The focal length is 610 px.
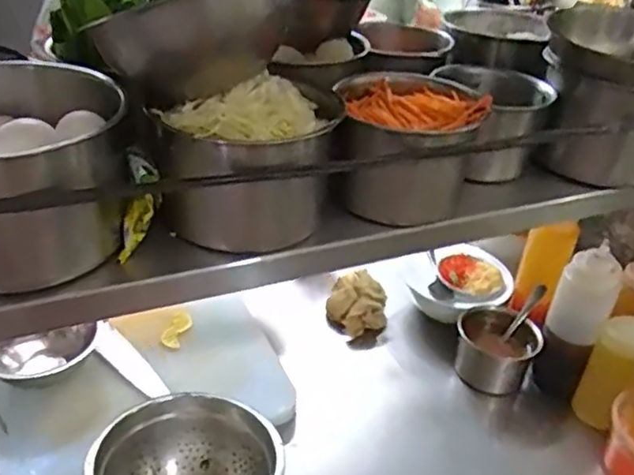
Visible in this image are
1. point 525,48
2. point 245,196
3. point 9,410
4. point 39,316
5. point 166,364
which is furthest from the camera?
point 166,364

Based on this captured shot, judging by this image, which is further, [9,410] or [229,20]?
[9,410]

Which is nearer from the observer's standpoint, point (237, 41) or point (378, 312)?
point (237, 41)

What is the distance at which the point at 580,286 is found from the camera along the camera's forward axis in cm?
86.0

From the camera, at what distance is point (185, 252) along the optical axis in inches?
18.78

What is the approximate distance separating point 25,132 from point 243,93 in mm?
156

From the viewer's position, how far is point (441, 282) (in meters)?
1.023

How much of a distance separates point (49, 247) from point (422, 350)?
28.94 inches

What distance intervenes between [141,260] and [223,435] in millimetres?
361

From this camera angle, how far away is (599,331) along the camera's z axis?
86.2 centimetres

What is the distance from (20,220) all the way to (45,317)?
0.082 m

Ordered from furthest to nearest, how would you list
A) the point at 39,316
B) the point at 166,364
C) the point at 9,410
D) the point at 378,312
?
the point at 378,312 > the point at 166,364 > the point at 9,410 > the point at 39,316

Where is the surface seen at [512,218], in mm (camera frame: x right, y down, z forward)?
(181, -17, 576)

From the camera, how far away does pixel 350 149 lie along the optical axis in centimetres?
48.7

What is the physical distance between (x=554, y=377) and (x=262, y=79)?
2.242ft

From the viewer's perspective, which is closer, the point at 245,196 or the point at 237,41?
the point at 237,41

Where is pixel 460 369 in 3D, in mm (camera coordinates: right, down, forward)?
(225, 207, 970)

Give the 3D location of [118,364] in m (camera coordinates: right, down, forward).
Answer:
(-0.282, 0.181, 0.862)

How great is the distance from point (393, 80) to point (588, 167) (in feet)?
0.769

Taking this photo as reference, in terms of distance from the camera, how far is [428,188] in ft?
1.772

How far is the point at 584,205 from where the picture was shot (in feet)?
1.994

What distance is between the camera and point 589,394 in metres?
0.889

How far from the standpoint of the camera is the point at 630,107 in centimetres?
58.8
